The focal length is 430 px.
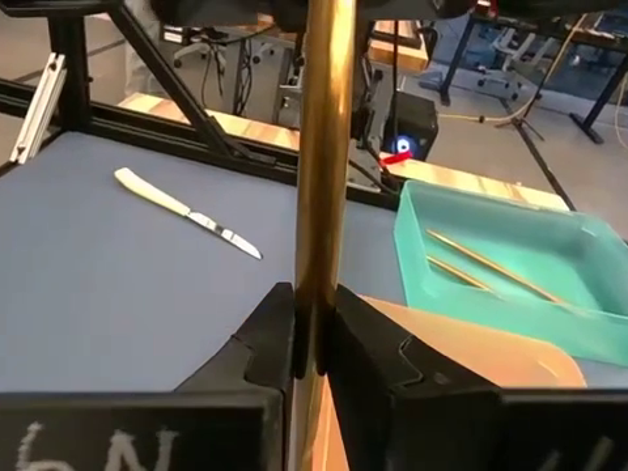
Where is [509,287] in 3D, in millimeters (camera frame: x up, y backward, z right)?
(-59, -511, 224)

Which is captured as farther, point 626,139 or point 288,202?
point 626,139

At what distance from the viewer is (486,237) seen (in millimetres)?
581

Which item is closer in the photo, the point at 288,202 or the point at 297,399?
the point at 297,399

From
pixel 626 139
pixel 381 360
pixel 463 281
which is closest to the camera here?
pixel 381 360

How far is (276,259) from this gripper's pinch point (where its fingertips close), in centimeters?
35.3

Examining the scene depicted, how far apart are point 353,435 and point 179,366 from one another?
28.0cm

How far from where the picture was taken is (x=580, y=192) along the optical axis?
2835mm

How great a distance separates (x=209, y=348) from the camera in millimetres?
351

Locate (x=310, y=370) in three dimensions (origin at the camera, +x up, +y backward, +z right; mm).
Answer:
(-29, -91, -1)

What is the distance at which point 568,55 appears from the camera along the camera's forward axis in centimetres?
389.7

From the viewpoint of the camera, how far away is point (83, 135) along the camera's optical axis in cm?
58.5

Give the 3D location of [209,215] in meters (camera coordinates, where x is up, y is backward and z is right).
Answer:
(0.024, -0.500, -0.125)

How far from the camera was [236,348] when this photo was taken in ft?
0.23

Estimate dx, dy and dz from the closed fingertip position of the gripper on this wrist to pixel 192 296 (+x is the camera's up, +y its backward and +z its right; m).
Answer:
(-0.040, -0.283, -0.115)

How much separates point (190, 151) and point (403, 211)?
303 millimetres

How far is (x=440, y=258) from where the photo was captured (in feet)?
1.74

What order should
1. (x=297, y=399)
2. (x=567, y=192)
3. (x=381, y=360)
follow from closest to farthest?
(x=381, y=360), (x=297, y=399), (x=567, y=192)

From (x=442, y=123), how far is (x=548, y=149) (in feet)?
2.65

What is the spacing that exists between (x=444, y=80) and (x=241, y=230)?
12.399ft

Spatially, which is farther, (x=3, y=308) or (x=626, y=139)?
(x=626, y=139)

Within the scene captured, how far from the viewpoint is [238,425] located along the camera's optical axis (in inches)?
1.31

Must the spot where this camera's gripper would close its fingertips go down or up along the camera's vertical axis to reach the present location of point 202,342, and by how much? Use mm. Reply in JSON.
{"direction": "down", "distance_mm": 73}

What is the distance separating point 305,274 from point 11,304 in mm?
359

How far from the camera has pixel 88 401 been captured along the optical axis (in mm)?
33

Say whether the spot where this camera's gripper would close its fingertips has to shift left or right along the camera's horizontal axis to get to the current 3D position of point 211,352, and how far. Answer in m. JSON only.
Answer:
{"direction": "left", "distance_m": 0.086}

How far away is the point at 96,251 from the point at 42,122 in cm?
24.1
